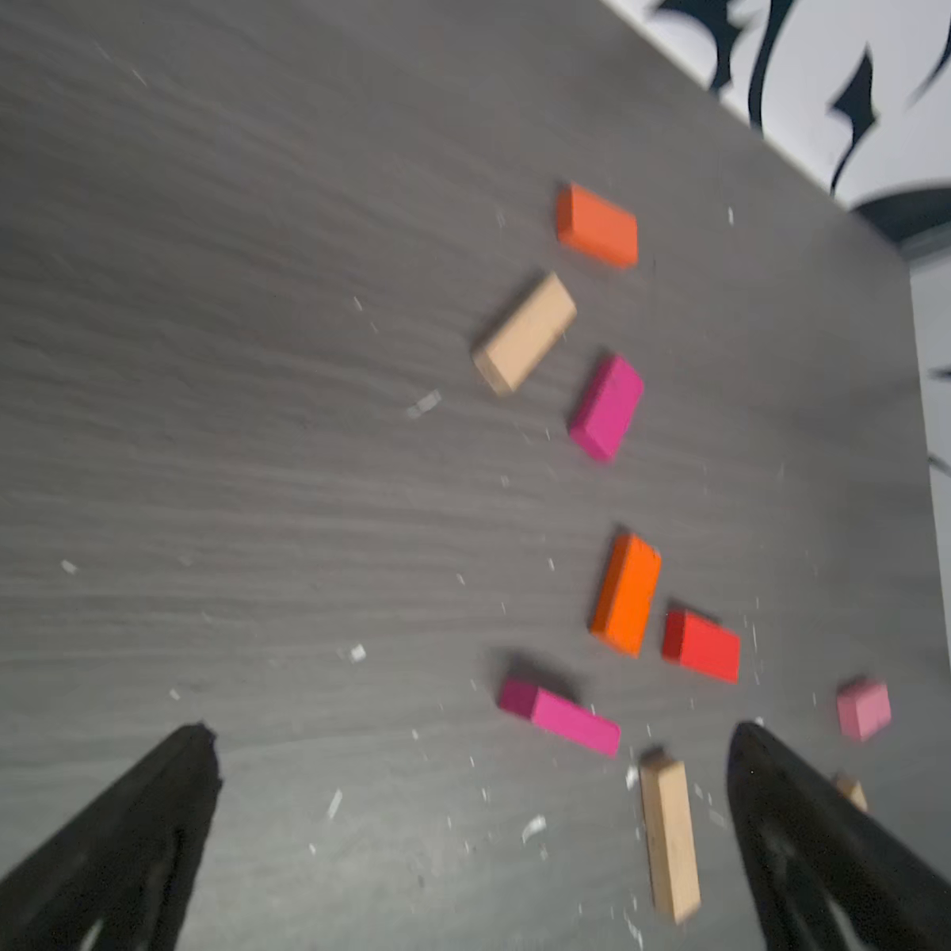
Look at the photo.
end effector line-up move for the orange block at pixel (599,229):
Right by 9.3 cm and up by 5.6 cm.
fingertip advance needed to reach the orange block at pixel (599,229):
31.1 cm.
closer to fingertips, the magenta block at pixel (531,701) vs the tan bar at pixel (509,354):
The magenta block.
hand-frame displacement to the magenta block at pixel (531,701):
Right by 3.7 cm, down by 13.2 cm and forward by 12.2 cm.
